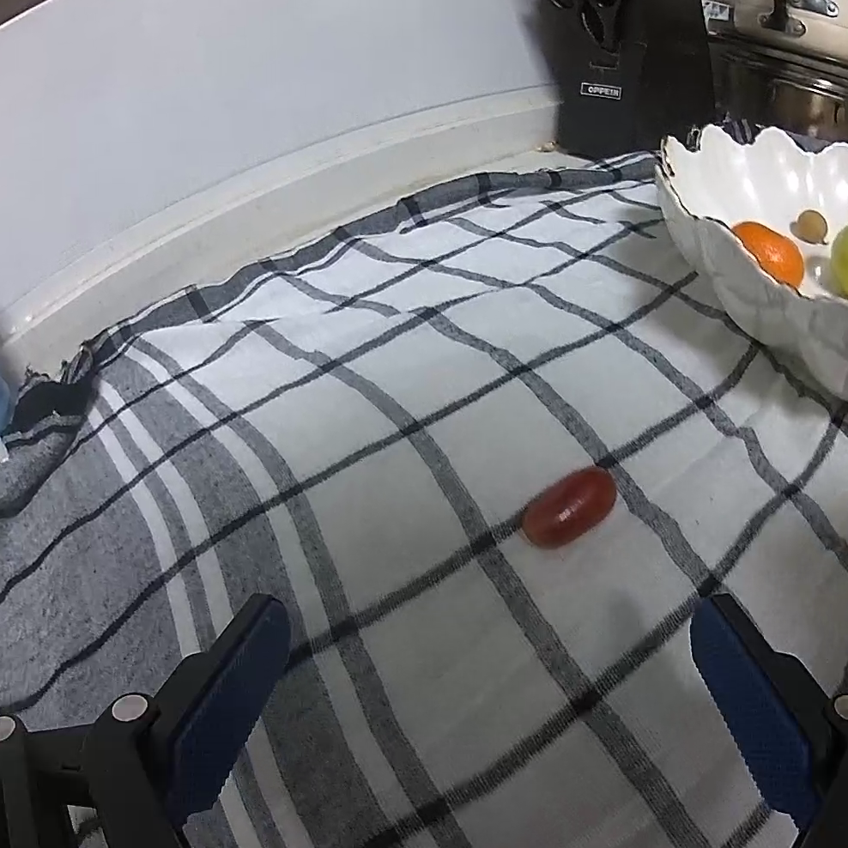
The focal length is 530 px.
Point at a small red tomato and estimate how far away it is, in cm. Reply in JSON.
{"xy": [574, 503], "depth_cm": 16.4}
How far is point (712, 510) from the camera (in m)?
0.173
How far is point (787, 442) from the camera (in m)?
0.189
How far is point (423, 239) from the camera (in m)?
0.318
